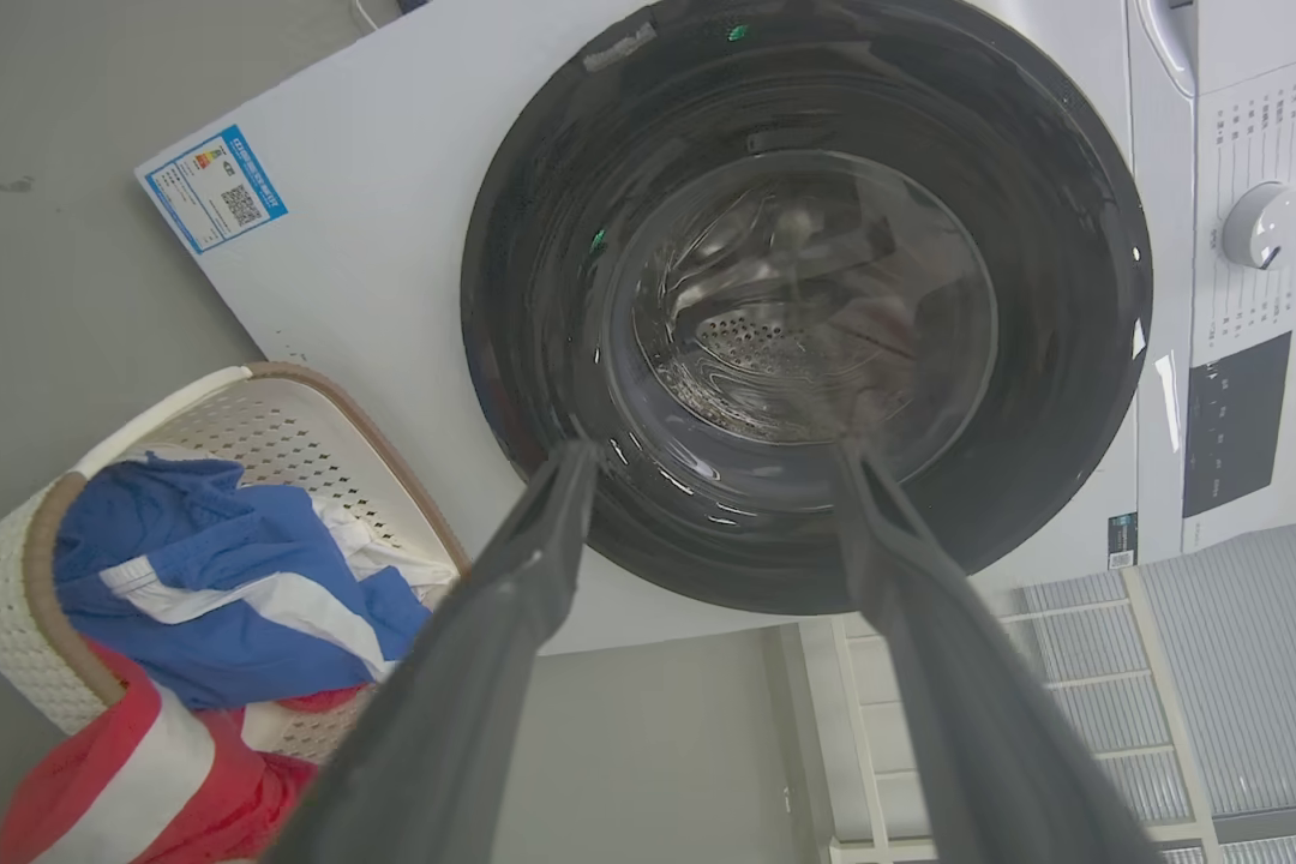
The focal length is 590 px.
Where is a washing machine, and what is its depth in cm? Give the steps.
Pixel: (673, 229)
Edges: (252, 336), (1194, 295)
Span in pixels = √((1194 − 252)² + (336 − 295)²) = 943 px
Actual span ≈ 76.6 cm
Depth = focal length × actual span / span in pixels = 590 × 76.6 / 943 = 47.9 cm
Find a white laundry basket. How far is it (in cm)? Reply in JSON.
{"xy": [263, 412], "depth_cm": 44.0}
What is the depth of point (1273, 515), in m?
0.52
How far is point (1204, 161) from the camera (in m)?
0.37
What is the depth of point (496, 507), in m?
0.58
